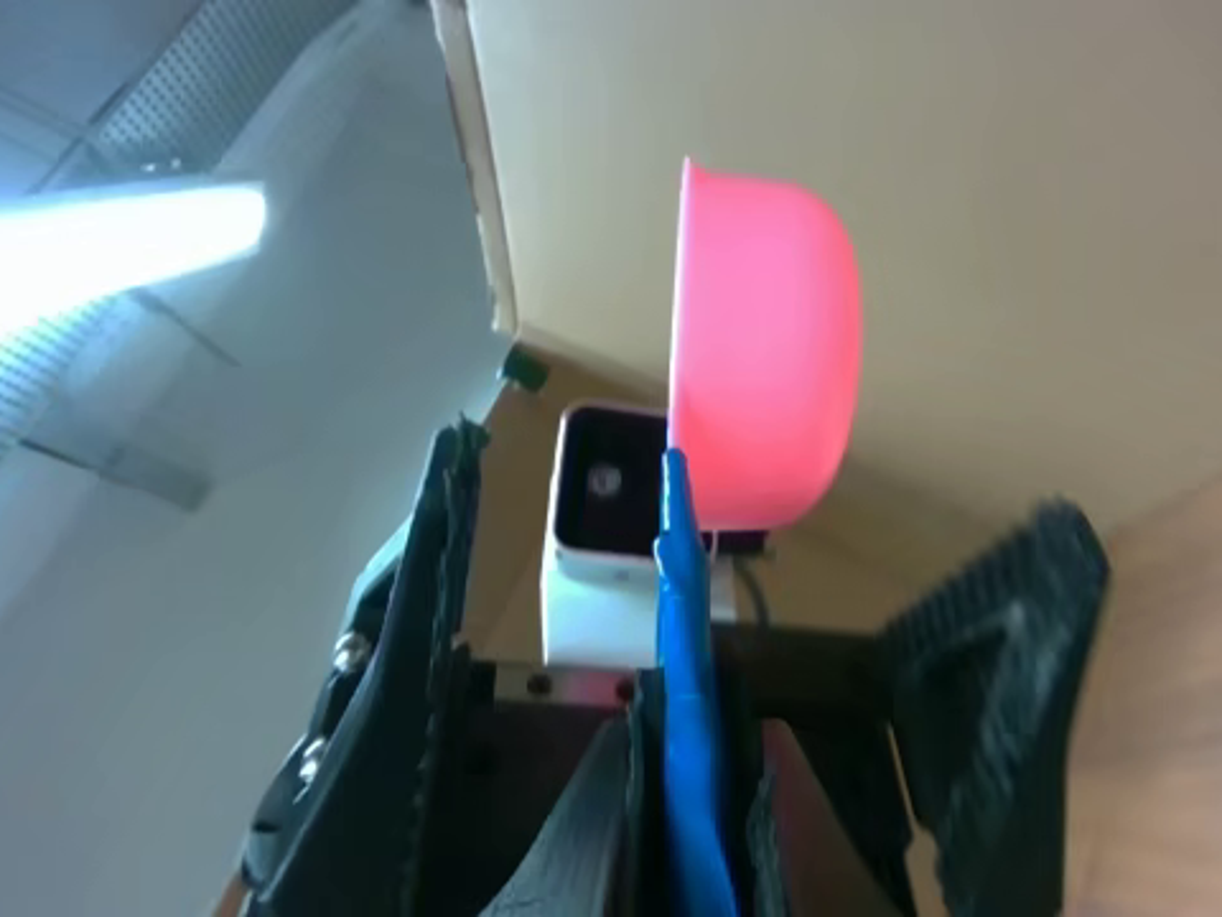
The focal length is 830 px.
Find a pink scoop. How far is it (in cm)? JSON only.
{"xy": [770, 314], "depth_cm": 12.9}
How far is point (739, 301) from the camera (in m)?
0.127
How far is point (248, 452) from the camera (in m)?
2.245
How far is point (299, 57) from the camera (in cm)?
226.1
